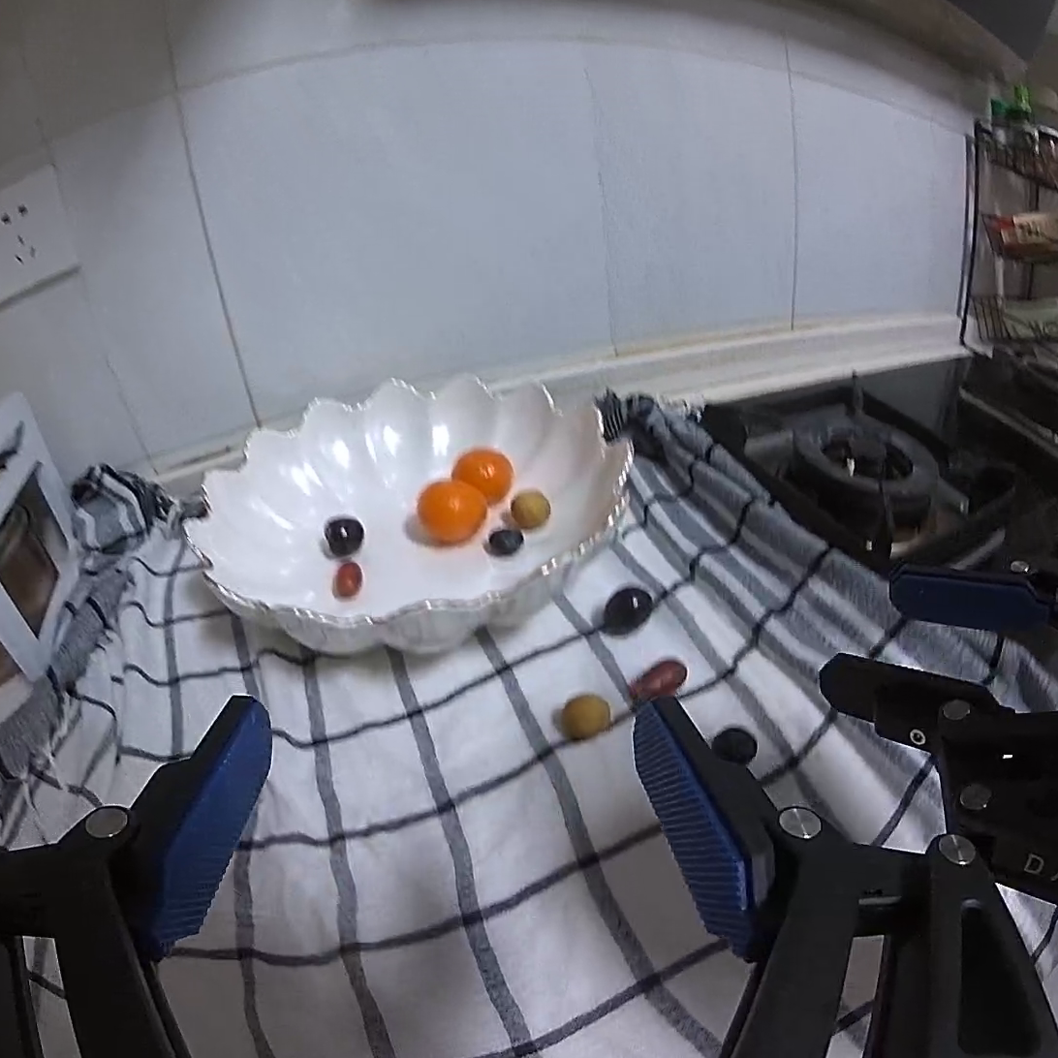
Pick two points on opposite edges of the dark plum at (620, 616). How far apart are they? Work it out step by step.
Actual size ≈ 3.3 cm
Endpoints: (604, 633), (646, 591)
Size in pixels = √((646 − 604)² + (633 − 591)²) = 59 px
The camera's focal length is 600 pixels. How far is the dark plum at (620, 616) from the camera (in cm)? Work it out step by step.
Depth = focal length × actual size / size in pixels = 600 × 3.3 / 59 = 33.6 cm
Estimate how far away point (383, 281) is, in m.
0.456
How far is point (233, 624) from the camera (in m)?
0.378
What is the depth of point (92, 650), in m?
0.355
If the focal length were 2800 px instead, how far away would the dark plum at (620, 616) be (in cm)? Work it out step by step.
Depth = focal length × actual size / size in pixels = 2800 × 3.3 / 59 = 156.6 cm
